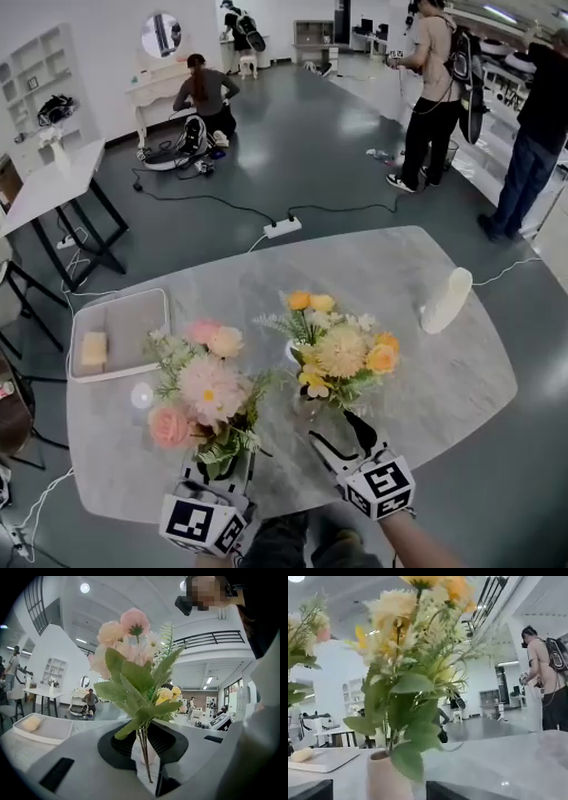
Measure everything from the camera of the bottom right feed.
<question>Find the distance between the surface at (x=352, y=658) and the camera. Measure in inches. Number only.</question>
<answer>147.8</answer>
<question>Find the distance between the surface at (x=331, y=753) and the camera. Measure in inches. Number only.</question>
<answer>19.2</answer>
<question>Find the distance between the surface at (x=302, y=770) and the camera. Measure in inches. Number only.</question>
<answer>13.5</answer>
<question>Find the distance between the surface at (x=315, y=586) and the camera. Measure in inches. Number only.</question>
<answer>147.6</answer>
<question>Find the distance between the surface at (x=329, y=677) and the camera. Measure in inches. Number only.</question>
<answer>144.3</answer>
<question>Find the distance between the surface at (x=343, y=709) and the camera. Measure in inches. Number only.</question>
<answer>140.2</answer>
